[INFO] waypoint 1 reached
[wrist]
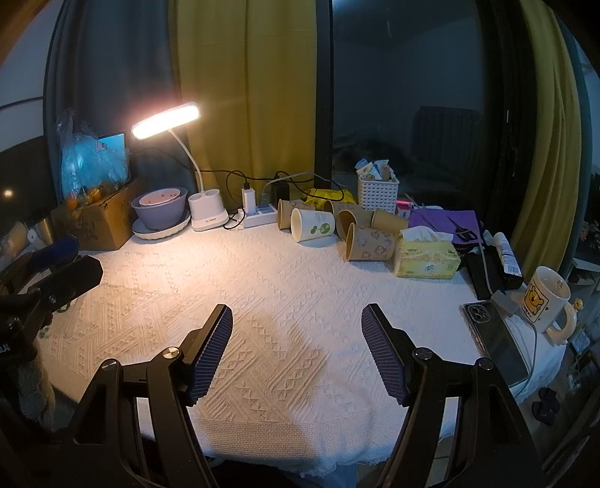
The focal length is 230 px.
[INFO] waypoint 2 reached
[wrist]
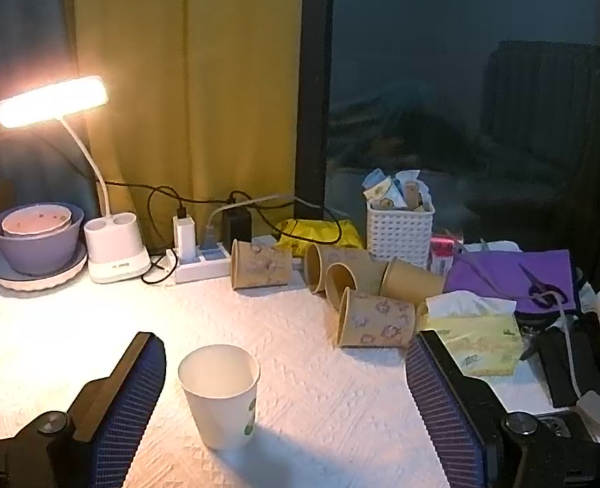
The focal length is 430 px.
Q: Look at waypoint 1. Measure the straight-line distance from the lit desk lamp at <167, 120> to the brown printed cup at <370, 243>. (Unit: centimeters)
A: The distance from the lit desk lamp at <167, 120> to the brown printed cup at <370, 243> is 46.8 cm.
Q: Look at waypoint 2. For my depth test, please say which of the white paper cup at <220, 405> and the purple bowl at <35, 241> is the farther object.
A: Between the purple bowl at <35, 241> and the white paper cup at <220, 405>, the one that lies farther from the camera is the purple bowl.
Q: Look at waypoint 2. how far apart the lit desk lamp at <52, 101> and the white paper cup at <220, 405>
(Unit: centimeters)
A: The distance from the lit desk lamp at <52, 101> to the white paper cup at <220, 405> is 40.4 cm.
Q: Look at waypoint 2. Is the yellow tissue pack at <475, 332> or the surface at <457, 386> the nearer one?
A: Weighing the yellow tissue pack at <475, 332> against the surface at <457, 386> for camera distance, the nearer is the surface at <457, 386>.
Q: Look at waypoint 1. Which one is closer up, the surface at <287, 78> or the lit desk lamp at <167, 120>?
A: Checking the surface at <287, 78> against the lit desk lamp at <167, 120>, the one with less depth is the lit desk lamp at <167, 120>.
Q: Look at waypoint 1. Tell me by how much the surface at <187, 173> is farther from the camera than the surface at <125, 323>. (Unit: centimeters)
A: From the viewpoint, the surface at <187, 173> is farther than the surface at <125, 323> by approximately 28.7 cm.
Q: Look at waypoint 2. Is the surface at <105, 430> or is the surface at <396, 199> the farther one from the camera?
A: Between the surface at <105, 430> and the surface at <396, 199>, the object deeper in the scene is the surface at <396, 199>.
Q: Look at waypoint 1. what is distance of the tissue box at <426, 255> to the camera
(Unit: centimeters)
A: Along the camera's viewing axis, the tissue box at <426, 255> is 36.3 cm out.
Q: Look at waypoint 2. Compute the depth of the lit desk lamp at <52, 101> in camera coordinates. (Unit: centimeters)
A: The distance from the camera to the lit desk lamp at <52, 101> is 44.1 cm.
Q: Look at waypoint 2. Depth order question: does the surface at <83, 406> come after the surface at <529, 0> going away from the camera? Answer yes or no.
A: No.
